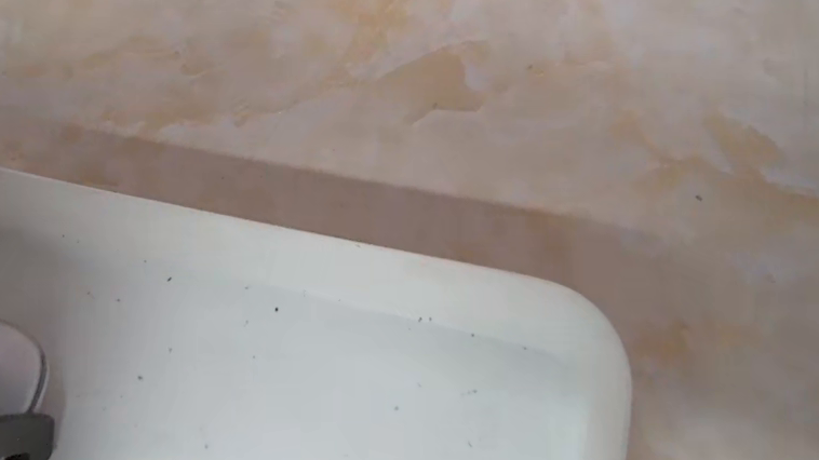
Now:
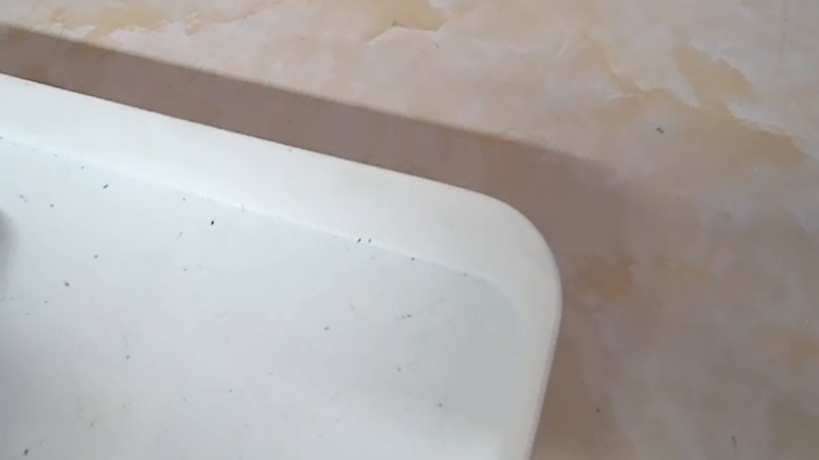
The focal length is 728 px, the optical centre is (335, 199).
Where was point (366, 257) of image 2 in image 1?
[429, 336]
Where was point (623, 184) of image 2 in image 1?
[668, 251]
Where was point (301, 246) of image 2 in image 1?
[365, 328]
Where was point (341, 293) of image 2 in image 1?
[408, 372]
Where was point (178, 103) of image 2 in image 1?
[232, 193]
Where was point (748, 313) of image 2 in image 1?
[798, 371]
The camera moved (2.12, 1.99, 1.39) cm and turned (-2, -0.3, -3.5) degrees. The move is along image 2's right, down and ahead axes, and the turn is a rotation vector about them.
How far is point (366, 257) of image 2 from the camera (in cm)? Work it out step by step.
In image 1: (429, 336)
Lens distortion: small, but non-square pixels can throw off triangulation
Estimated depth ≈ 24.2 cm
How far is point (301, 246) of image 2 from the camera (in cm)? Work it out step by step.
In image 1: (365, 328)
Lens distortion: small, but non-square pixels can throw off triangulation
Estimated depth ≈ 24.8 cm
